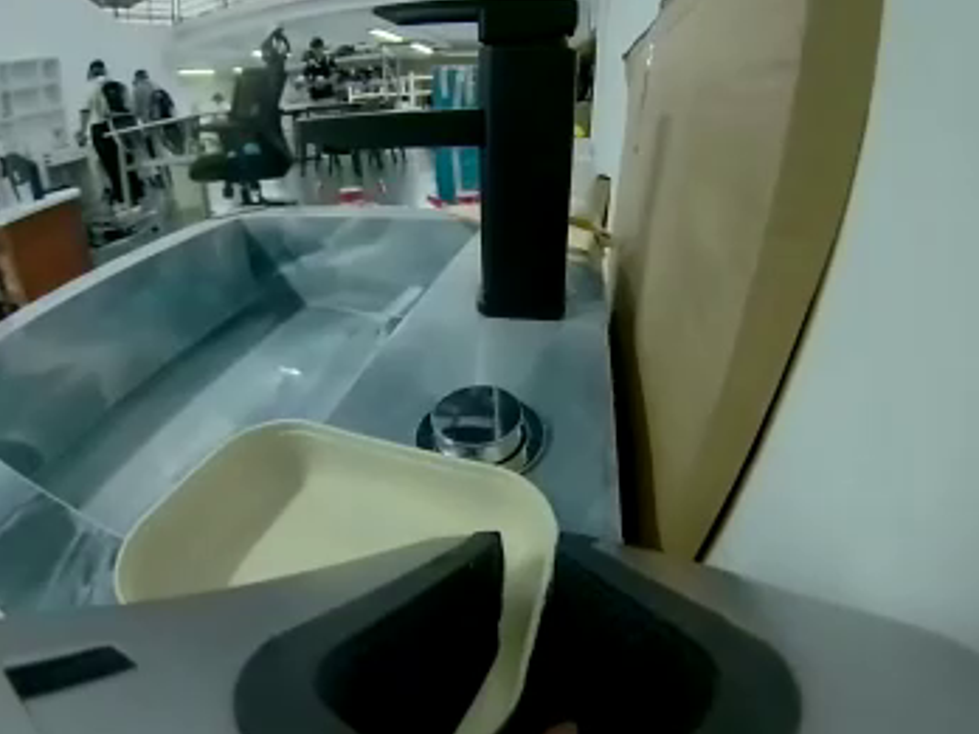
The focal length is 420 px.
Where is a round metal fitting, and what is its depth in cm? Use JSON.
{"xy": [479, 420], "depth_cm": 16.2}
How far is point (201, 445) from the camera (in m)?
0.30
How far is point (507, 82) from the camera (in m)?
0.18
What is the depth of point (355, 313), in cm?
52.1
